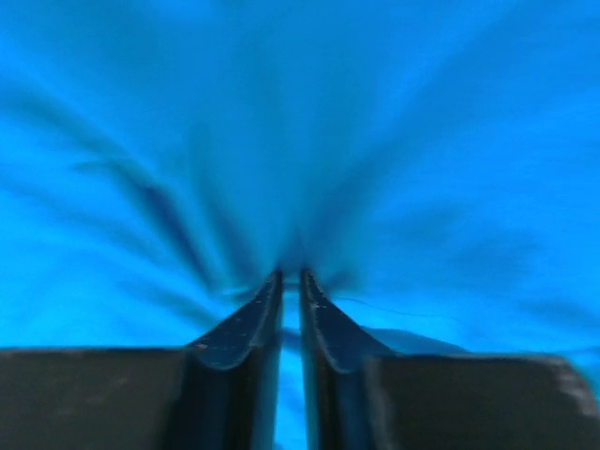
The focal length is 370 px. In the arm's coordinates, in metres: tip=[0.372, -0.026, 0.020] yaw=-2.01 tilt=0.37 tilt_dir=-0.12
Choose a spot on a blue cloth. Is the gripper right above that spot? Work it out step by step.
Blue cloth: pixel (398, 147)
Where the gripper would land: (291, 274)
Offset right in the picture ≈ 0.034 m
Offset up in the picture ≈ 0.056 m
Picture right, in the arm's axes = (cos(yaw), sin(yaw)) = (cos(-2.01), sin(-2.01)) = (-0.425, -0.905)
Picture up, in the arm's axes = (-sin(yaw), cos(yaw)) = (0.905, -0.425)
Move = offset right × picture right + offset up × picture up = 0.034 × (-0.425, -0.905) + 0.056 × (0.905, -0.425) = (0.036, -0.055) m
Target = tip + move = (0.372, -0.026) + (0.036, -0.055) = (0.408, -0.081) m
Length of the move = √(0.036² + (-0.055)²) = 0.066 m
Lined up (within 0.02 m)? 0.066 ≥ 0.02, so no
